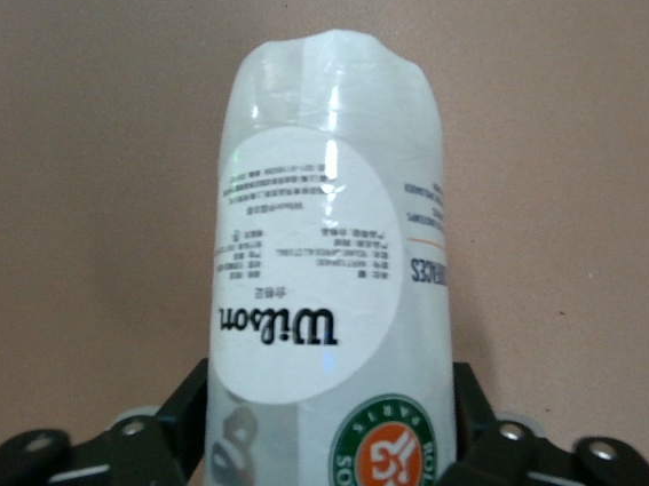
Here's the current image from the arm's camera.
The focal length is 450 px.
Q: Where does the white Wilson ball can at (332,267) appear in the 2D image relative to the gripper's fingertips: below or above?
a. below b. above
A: b
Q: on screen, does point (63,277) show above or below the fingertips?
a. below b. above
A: b
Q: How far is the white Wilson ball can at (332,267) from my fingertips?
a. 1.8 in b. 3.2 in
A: b
